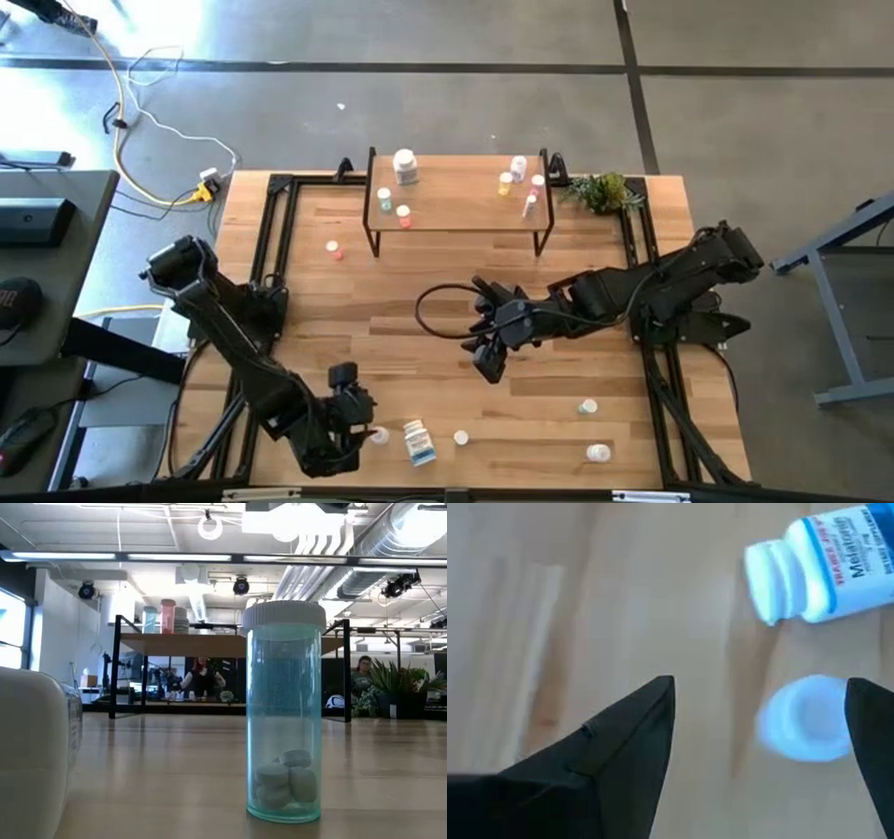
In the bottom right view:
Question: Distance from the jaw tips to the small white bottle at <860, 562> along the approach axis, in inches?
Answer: 3.6in

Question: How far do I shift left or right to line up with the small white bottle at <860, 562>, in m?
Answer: right: 0.050m

